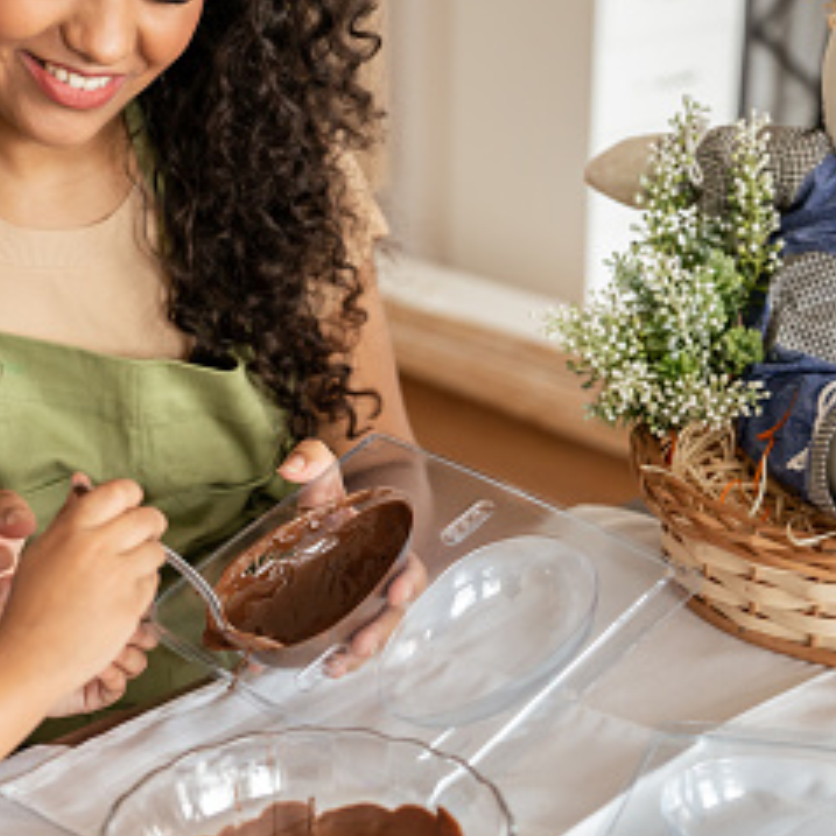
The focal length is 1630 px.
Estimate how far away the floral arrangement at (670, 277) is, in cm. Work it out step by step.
Opposite edges: (693, 99), (653, 435)
Physical size ~ 21.9 cm
Size in pixels = sqrt((693 - 653)**2 + (435 - 99)**2) = 338 px
Distance = focal length * physical size / size in pixels = 1630 * 21.9 / 338 = 105.6 cm
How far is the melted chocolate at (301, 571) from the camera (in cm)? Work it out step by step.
Opposite edges: (220, 638), (408, 502)
Physical size ~ 14.5 cm
Size in pixels = sqrt((408 - 220)**2 + (638 - 502)**2) = 232 px
Distance = focal length * physical size / size in pixels = 1630 * 14.5 / 232 = 101.9 cm
